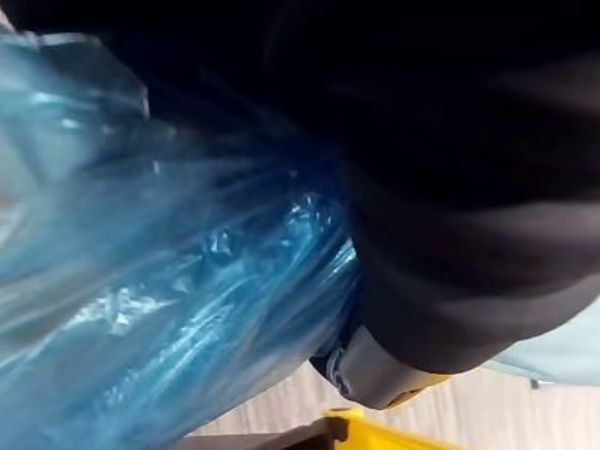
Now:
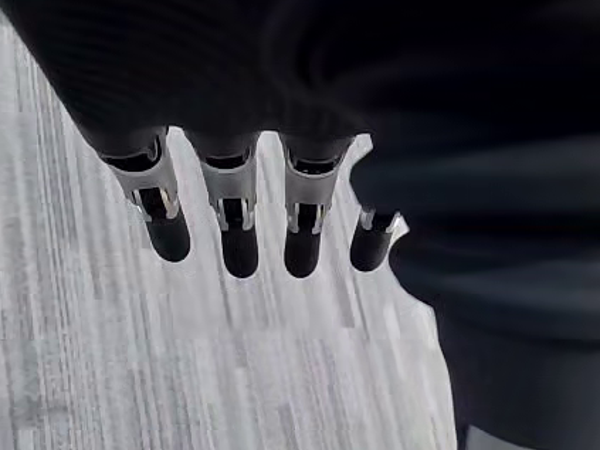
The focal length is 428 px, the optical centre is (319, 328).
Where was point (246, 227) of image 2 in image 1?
moved
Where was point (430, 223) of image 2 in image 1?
on the gripper
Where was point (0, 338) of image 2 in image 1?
out of view
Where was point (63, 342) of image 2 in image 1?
out of view
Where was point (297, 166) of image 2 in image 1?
moved
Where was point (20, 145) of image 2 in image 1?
out of view
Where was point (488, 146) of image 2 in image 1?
on the gripper
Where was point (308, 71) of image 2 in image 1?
on the gripper
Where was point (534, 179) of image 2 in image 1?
on the gripper
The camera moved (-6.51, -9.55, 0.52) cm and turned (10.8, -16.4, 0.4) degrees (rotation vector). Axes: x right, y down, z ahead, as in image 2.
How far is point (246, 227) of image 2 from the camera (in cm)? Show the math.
Same point in image 1: it moved, so can't triangulate
Depth by eye ≈ 16.1 cm
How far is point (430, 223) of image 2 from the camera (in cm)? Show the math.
Same point in image 1: it moves with the camera, so can't triangulate
Depth by eye ≈ 6.1 cm
